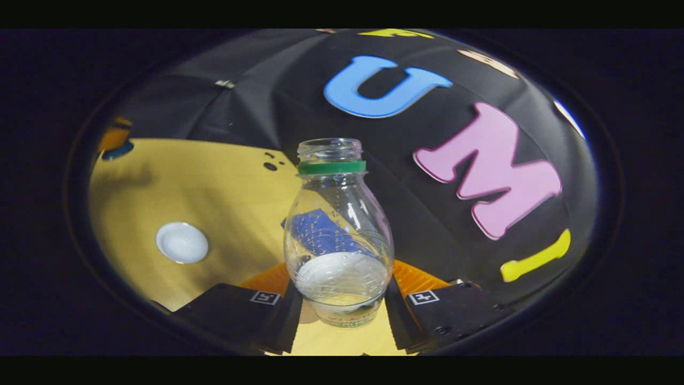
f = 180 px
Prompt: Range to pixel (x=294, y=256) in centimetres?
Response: around 9.2 centimeters

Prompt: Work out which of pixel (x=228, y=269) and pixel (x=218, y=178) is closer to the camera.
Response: pixel (x=228, y=269)

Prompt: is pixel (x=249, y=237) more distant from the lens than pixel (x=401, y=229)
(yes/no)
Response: no

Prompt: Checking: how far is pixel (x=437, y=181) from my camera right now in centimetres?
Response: around 40.3 centimeters

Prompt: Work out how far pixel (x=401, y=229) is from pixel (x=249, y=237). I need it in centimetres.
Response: around 42.1 centimeters

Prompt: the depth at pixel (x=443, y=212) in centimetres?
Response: around 41.7 centimeters

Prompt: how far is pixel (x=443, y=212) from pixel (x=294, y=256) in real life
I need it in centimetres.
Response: around 44.8 centimeters

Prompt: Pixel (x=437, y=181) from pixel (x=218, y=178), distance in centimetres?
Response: around 56.3 centimeters

